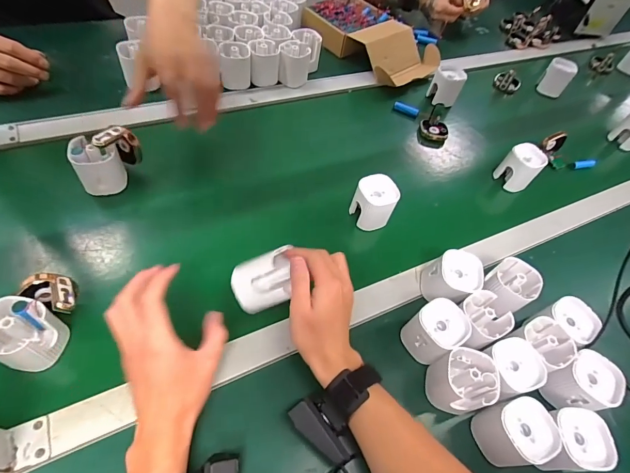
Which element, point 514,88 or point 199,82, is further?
point 514,88

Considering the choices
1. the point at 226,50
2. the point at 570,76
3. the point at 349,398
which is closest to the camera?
the point at 349,398

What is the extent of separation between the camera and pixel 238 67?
66.8 centimetres

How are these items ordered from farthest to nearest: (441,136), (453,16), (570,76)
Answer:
(453,16), (570,76), (441,136)

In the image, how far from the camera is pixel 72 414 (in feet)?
1.173

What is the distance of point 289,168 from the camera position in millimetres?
702

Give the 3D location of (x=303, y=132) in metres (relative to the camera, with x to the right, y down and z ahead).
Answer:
(-0.021, -0.200, 0.702)

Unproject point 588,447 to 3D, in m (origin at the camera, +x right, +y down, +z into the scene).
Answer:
(0.276, 0.213, 0.366)

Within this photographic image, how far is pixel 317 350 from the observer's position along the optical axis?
364 millimetres

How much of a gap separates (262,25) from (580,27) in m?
1.028

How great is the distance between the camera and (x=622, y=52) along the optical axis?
40.59 inches

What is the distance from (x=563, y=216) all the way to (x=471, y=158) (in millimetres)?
187

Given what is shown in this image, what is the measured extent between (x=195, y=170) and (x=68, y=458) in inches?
18.34

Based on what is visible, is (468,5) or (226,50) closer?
(226,50)

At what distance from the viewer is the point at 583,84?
106.0 cm

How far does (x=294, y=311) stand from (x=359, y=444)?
14.6cm

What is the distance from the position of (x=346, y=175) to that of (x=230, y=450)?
47.6 centimetres

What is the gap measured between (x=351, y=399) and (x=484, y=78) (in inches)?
34.43

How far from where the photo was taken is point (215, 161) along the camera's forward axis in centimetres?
68.3

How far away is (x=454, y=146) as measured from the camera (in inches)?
28.14

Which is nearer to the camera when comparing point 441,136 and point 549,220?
point 549,220

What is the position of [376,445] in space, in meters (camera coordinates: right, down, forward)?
(0.060, 0.204, 0.355)

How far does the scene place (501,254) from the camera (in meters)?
0.559
